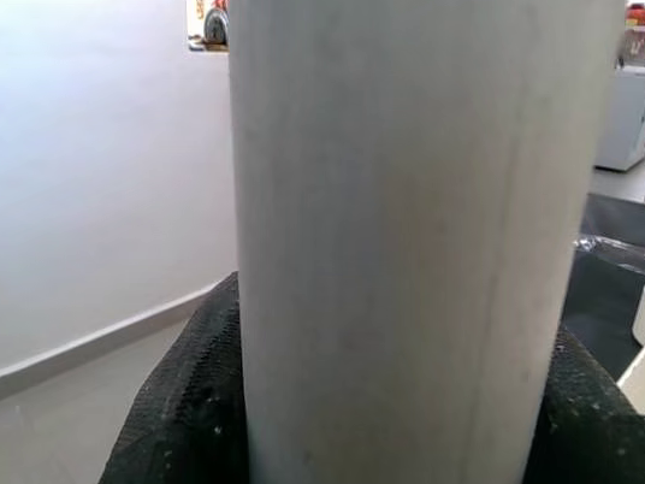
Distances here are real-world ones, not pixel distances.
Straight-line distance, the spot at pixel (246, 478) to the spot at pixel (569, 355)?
Around 4.6 cm.
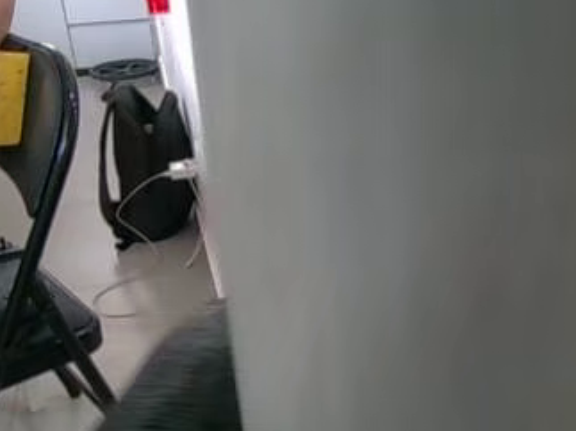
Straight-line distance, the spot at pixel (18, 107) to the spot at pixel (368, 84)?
Around 89.9 cm.
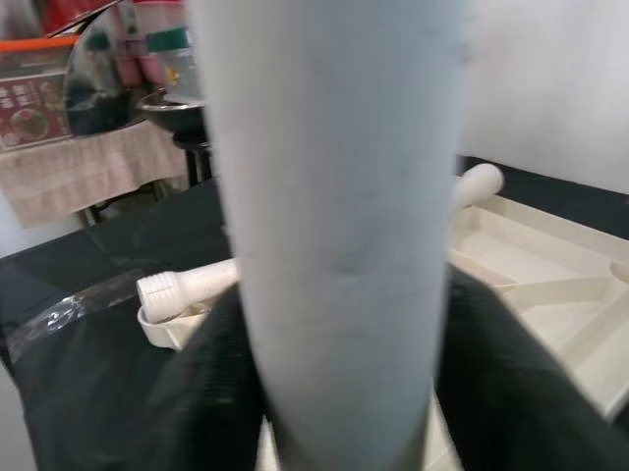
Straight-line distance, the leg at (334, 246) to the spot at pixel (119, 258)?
Around 57.4 cm.
